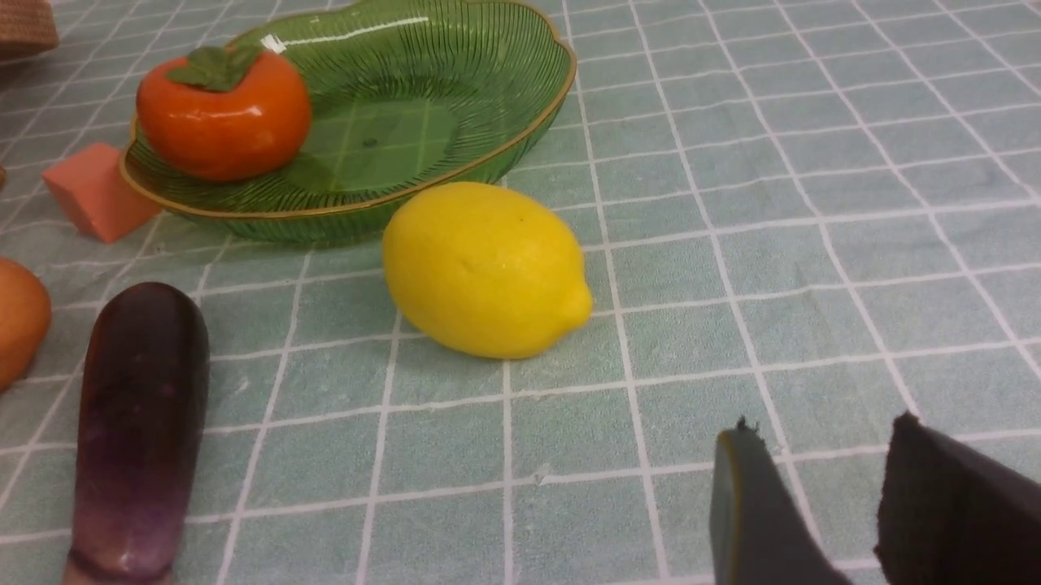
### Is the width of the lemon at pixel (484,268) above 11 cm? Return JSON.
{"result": false}

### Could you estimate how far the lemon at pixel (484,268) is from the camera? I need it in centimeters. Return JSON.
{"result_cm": 26.2}

